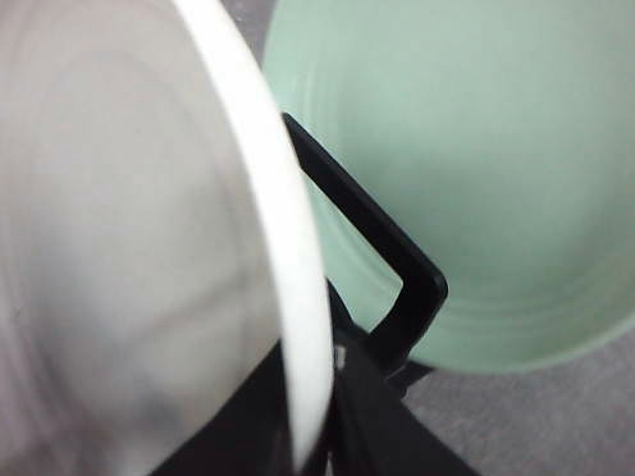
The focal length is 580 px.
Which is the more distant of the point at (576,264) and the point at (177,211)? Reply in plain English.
Between the point at (177,211) and the point at (576,264), the one that lies farther from the camera is the point at (576,264).
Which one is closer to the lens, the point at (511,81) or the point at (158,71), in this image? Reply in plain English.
Of the point at (511,81) and the point at (158,71), the one in front from the camera's view is the point at (158,71).
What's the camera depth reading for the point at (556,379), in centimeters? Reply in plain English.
The estimated depth of the point at (556,379) from the camera is 28.5 cm.
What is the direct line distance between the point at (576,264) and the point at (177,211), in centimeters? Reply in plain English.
The segment joining the point at (576,264) and the point at (177,211) has a length of 14.9 cm.
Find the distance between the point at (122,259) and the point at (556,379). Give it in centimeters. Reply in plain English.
Straight-line distance, the point at (122,259) to the point at (556,379): 21.5 cm.
